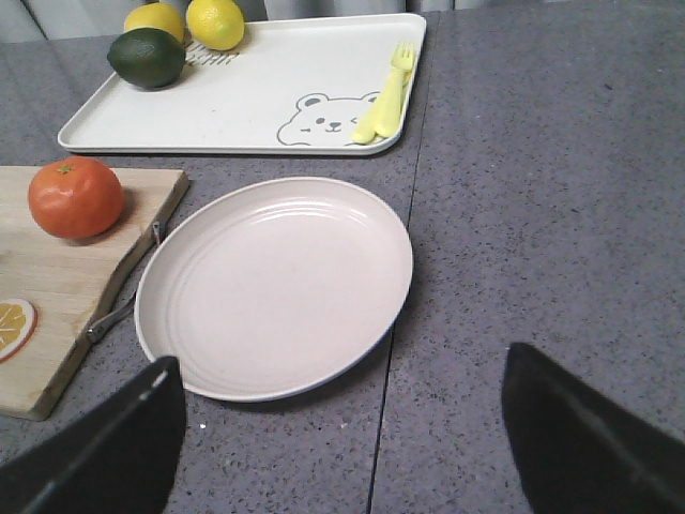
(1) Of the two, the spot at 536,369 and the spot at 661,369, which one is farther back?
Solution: The spot at 661,369
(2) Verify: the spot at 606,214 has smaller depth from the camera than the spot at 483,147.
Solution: Yes
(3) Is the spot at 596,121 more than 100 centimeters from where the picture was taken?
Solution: No
